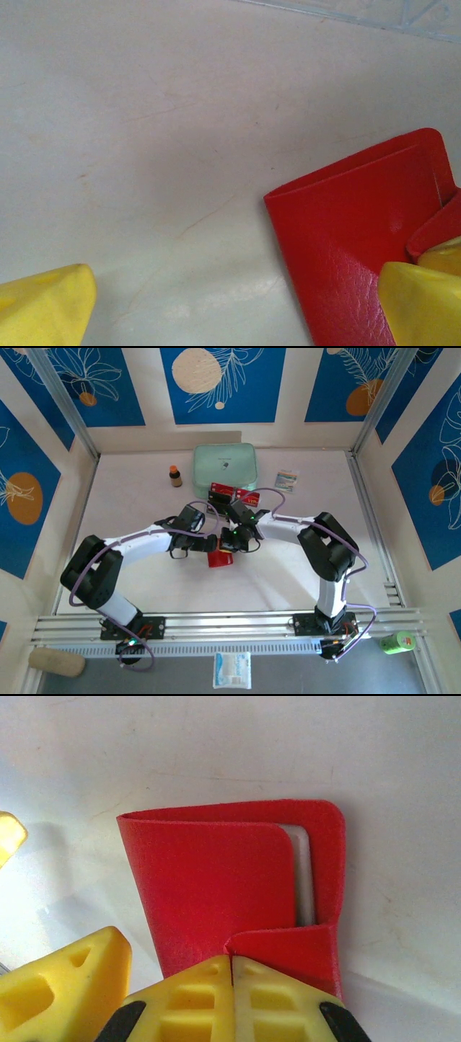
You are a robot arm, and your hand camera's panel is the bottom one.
Of the surface at (163, 729) and the surface at (101, 829), the one nearer the lens is the surface at (163, 729).
The card holder at (217, 883) sits 9 cm from the camera.
Looking through the camera, the surface at (58, 800) is about 15 cm away.
Going straight from the surface at (163, 729) to the surface at (99, 740) covers 4 cm.
In this image, the depth of the surface at (99, 740) is roughly 11 cm.
The surface at (60, 792) appears at a camera distance of 14 cm.
Relative to the camera, the surface at (75, 731) sits at a depth of 12 cm.
The distance between the lens and the surface at (337, 836) is 7 cm.
